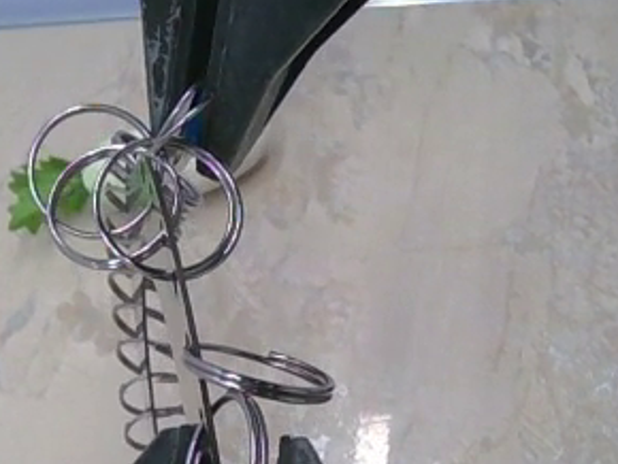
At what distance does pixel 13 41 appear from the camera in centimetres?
72.6

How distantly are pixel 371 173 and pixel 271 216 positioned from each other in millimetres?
74

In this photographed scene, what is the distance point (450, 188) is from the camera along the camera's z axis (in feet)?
1.827

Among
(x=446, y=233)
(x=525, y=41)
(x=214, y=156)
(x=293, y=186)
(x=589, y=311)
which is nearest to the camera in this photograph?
(x=214, y=156)

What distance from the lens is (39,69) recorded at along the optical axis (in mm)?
699

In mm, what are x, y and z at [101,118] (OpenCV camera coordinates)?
(-161, -87, 651)

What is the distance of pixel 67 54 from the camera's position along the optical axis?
704 mm

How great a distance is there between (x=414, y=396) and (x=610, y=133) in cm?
22.8

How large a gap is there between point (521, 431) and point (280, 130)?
27.9 cm

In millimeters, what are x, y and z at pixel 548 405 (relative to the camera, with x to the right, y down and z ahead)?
(134, 97, 459)

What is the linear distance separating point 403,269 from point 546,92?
0.171 m

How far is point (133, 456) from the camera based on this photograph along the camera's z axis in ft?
1.580

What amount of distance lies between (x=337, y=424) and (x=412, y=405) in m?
0.044

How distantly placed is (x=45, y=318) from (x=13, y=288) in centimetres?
3.9

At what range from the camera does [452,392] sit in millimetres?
473

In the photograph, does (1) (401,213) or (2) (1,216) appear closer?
(1) (401,213)

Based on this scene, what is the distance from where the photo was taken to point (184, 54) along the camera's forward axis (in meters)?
0.120

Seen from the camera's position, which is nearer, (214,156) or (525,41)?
(214,156)

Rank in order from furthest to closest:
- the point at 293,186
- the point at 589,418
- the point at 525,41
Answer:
the point at 525,41
the point at 293,186
the point at 589,418

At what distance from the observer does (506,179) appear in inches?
21.78

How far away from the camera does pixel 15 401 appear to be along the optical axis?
517 millimetres

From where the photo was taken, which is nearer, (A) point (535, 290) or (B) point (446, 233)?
(A) point (535, 290)

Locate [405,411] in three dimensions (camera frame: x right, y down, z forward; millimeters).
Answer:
(56, 103, 470)
